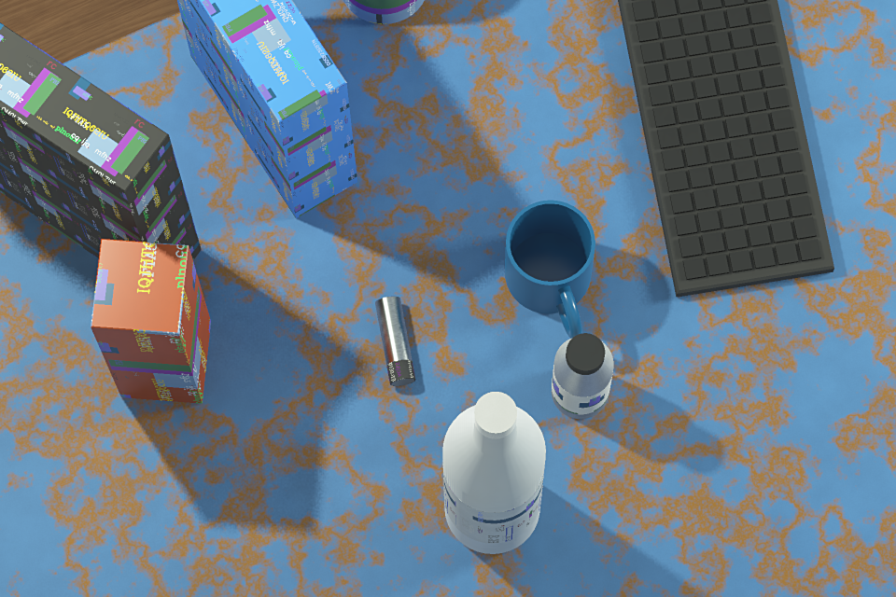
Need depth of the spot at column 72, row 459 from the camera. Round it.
2.4m or so.
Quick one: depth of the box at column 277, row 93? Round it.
The camera is 2.2m from the box at column 277, row 93.
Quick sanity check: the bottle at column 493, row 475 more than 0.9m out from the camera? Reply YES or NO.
YES.
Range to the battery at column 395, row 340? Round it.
Around 2.4m.
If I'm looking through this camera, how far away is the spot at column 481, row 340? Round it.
About 2.4m.
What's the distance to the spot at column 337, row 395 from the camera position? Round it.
I'd say 2.4m.
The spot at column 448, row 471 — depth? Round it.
Close to 2.2m.
